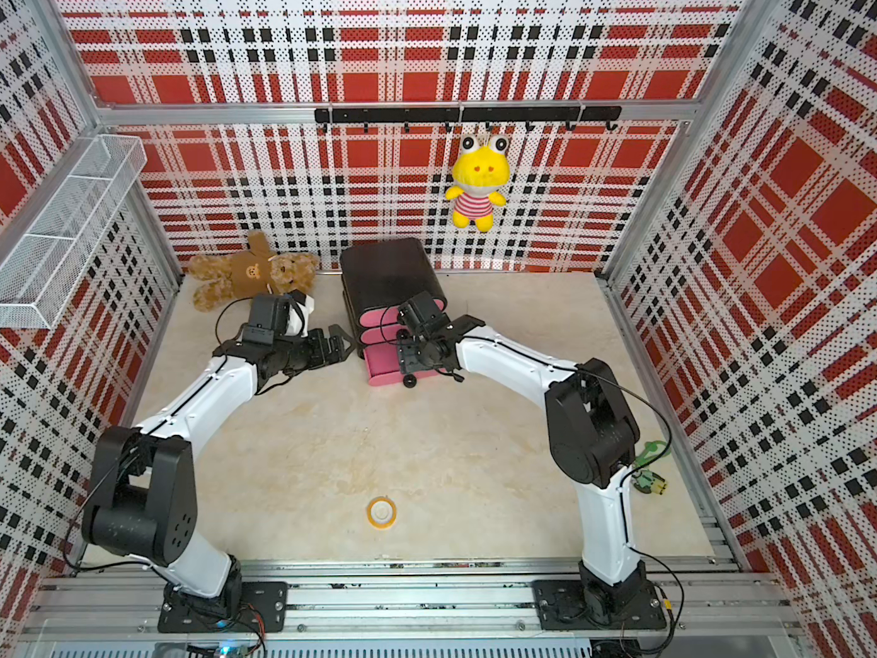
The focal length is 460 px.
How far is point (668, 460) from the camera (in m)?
0.912
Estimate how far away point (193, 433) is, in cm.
49.6
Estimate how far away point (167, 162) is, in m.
1.023
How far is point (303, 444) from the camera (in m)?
0.940
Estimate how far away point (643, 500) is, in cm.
86.6
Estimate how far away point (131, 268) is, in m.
1.089
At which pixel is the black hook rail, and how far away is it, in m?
(407, 120), 0.900 m
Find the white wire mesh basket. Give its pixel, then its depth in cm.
(38, 278), 71.0 cm
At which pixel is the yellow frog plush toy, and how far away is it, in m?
(480, 167), 0.930 m
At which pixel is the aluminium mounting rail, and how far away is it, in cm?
(344, 602), 76.5 cm
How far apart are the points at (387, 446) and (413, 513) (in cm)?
13.9
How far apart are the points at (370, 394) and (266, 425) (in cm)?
23.1
